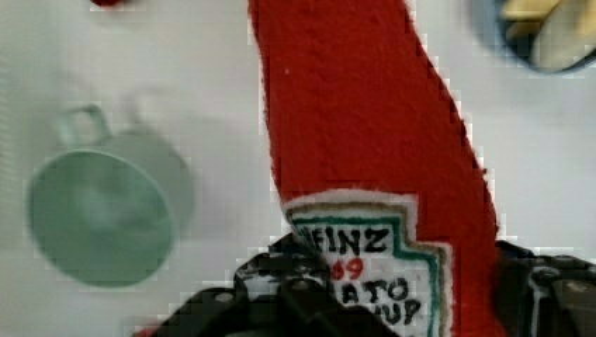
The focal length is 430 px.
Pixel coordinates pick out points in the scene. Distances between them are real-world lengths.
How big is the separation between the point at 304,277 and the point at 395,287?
0.027 m

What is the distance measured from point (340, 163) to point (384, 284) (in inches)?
1.41

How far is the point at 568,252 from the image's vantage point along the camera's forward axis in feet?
1.305

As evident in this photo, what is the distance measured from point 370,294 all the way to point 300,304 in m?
0.027

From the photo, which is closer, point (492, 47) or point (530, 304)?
point (530, 304)

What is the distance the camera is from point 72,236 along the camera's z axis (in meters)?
0.393

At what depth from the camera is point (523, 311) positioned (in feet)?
0.401

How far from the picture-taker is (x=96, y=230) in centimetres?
40.4

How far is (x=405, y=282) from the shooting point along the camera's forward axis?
122 mm

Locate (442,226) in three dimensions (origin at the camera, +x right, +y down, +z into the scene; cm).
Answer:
(3.9, 1.7, 12.4)

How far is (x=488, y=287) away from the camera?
0.128m

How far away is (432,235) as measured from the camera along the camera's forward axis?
0.123 metres

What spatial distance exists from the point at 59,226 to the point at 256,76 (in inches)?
8.86

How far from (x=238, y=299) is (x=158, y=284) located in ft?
1.099

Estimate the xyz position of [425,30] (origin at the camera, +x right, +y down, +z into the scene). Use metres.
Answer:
(0.117, -0.131, 0.419)

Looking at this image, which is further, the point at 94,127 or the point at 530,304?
the point at 94,127

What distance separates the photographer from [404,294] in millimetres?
122

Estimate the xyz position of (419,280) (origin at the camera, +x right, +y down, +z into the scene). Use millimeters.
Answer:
(33, 32, 123)

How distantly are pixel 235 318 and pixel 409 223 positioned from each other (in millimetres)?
54

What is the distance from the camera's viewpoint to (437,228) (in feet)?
0.405

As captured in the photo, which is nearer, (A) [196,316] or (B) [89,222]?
(A) [196,316]
